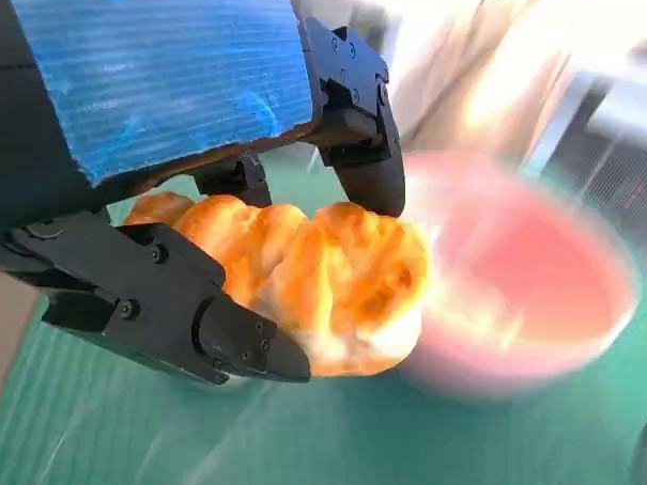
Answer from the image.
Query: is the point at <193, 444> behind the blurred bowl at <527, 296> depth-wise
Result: no
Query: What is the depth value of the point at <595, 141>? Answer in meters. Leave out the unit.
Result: 1.092
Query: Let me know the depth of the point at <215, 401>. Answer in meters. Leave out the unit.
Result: 0.275
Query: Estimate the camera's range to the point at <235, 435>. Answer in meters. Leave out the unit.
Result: 0.260
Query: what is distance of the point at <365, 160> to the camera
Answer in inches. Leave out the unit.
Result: 5.1
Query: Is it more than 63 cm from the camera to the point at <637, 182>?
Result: yes
